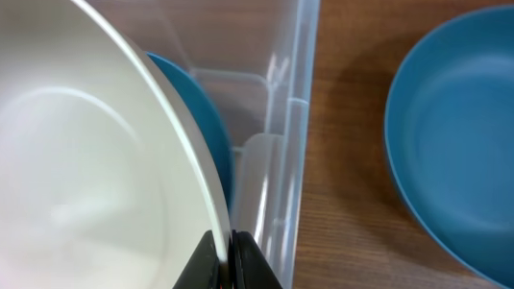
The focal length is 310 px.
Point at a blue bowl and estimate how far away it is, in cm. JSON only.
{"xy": [464, 108], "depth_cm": 25.8}
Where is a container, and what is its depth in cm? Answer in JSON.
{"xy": [238, 46], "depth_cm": 24.5}
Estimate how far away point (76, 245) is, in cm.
13.3
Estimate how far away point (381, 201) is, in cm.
24.6
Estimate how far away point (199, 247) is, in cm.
7.9
